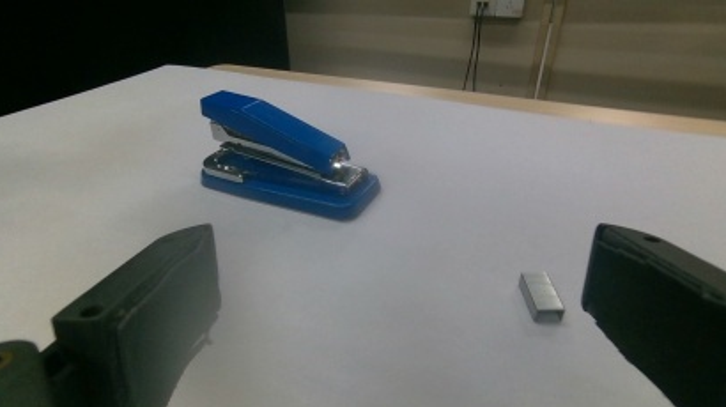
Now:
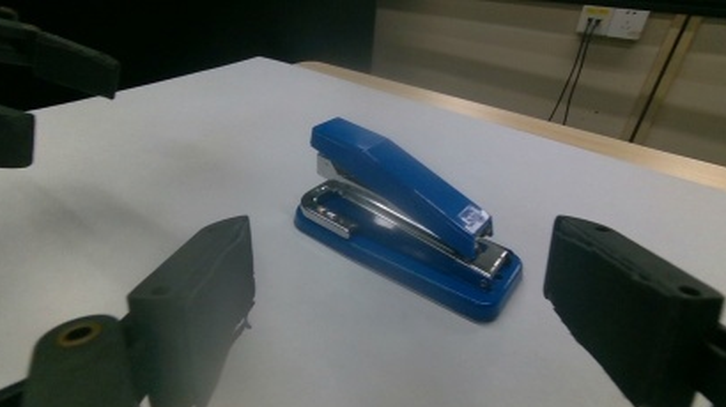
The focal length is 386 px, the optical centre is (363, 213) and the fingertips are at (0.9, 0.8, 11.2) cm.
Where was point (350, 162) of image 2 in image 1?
[233, 121]
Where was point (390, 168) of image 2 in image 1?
[262, 119]
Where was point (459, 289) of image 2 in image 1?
[324, 199]
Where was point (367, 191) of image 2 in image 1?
[252, 144]
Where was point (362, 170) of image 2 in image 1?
[243, 126]
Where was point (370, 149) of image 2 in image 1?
[246, 108]
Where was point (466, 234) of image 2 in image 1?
[323, 156]
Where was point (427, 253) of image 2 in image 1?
[301, 180]
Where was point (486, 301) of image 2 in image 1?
[345, 203]
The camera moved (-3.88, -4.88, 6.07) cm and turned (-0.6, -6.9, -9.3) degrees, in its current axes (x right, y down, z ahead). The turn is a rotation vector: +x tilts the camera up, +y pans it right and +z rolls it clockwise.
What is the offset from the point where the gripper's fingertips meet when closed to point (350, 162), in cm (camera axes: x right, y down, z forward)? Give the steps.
Match in image 1: (233, 121)
Lens distortion: small
Corrected for the turn = (233, 121) rotated by (0.6, 6.9, 9.3) degrees = (299, 104)
Parallax in y = 104 - 162 = -58 px
Pixels from centre = 104 - 213 = -109 px
Depth = (focal length * move down - pixels from centre * move ahead) / parallax = (386 * (-4.88) - (-109) * 6.07) / (-58) = (-1883.68 - (-661.63)) / (-58) = -1222.05 / (-58) = 21.1 cm
Right of the camera = (x - centre x) * depth / focal length = (350 - 363) * 21.1 / 386 = -0.7 cm
Down from the camera = (y - centre y) * depth / focal length = (162 - 213) * 21.1 / 386 = -2.8 cm
Offset = (right, down, depth) - fingertips = (-0.7, -2.8, 21.1) - (0.9, 0.8, 11.2) = (-1.6, -3.6, 9.9) cm
Between the fingers? no
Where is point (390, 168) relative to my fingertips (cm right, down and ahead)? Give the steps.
Match in image 1: (262, 119)
Lens distortion: small
Corrected for the turn = (262, 119) rotated by (0.6, 6.9, 9.3) degrees = (326, 106)
Parallax in x = 326 - 390 = -64 px
Pixels from centre = 326 - 363 = -37 px
Depth = (focal length * move right - pixels from centre * move ahead) / parallax = (386 * (-3.88) - (-37) * 6.07) / (-64) = (-1497.68 - (-224.59)) / (-64) = -1273.09 / (-64) = 19.9 cm
Right of the camera = (x - centre x) * depth / focal length = (390 - 363) * 19.9 / 386 = 1.4 cm
Down from the camera = (y - centre y) * depth / focal length = (168 - 213) * 19.9 / 386 = -2.3 cm
Offset = (right, down, depth) - fingertips = (1.4, -2.3, 19.9) - (0.9, 0.8, 11.2) = (0.5, -3.1, 8.7) cm
Between the fingers? no
